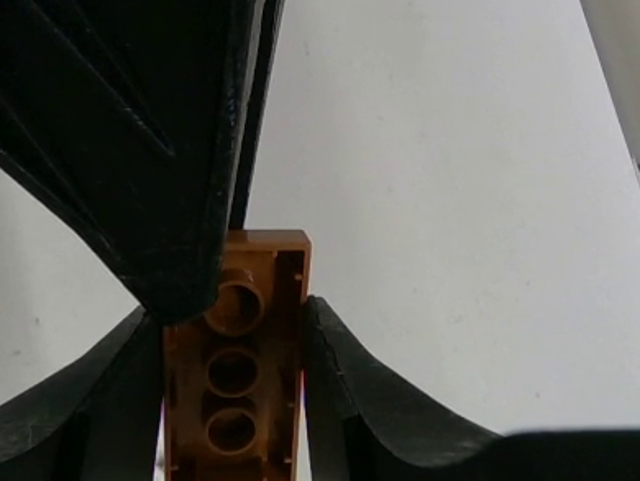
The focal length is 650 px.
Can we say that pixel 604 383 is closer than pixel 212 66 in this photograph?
No

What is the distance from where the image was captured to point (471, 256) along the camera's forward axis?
455mm

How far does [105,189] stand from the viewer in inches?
4.49

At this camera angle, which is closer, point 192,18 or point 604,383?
point 192,18

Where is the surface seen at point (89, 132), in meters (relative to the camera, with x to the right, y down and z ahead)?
(-0.040, -0.019, 0.108)

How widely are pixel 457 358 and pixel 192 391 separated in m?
0.314

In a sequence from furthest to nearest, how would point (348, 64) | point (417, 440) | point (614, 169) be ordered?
1. point (614, 169)
2. point (348, 64)
3. point (417, 440)

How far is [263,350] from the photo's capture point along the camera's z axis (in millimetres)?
144

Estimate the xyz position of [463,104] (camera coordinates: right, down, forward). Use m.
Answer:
(0.103, -0.099, 0.481)

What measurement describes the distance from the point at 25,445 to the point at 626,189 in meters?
0.548

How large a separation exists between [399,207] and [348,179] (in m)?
0.041

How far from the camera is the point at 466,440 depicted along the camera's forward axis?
0.235 feet

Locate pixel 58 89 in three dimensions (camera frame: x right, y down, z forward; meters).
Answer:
(-0.043, -0.025, 0.104)

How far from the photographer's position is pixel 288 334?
144 mm

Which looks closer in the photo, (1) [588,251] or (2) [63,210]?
(2) [63,210]

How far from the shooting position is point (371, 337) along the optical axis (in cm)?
40.7

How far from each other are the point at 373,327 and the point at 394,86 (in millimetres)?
169

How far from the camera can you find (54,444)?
0.232 feet

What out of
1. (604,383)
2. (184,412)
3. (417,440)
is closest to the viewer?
(417,440)

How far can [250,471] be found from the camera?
0.505 ft

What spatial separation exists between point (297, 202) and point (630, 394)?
11.39 inches

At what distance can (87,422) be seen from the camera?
0.080 m

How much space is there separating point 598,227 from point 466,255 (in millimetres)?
129
